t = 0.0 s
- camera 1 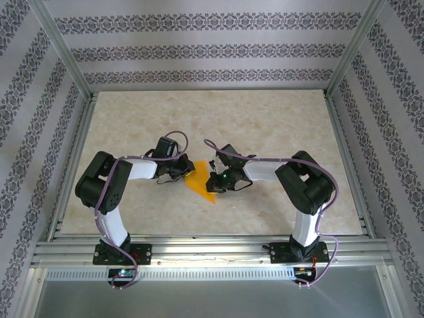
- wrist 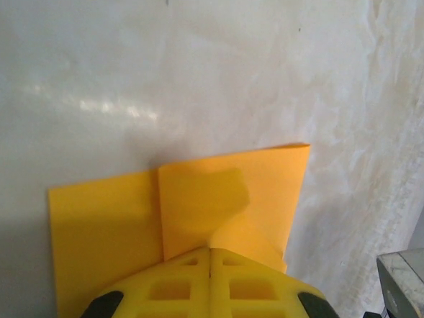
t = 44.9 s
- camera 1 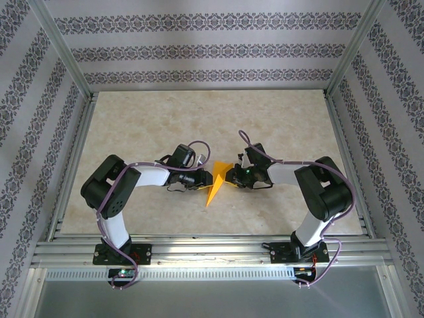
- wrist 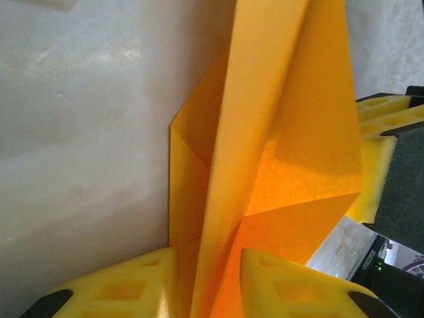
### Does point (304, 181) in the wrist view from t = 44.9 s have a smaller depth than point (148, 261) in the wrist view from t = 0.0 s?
No.

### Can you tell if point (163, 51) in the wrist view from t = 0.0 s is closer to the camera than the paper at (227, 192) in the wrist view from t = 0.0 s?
Yes.

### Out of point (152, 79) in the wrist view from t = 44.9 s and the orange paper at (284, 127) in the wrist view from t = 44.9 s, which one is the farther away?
The orange paper at (284, 127) in the wrist view from t = 44.9 s.

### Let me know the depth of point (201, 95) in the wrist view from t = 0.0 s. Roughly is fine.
7 centimeters.

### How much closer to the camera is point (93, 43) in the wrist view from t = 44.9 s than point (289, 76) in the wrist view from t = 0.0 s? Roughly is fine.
4 centimeters.

